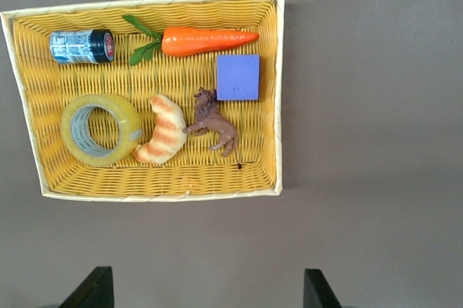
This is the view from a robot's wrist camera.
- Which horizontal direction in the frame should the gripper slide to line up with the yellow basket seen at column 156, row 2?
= left
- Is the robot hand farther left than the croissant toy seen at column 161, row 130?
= No
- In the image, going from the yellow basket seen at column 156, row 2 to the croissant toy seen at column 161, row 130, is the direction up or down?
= down
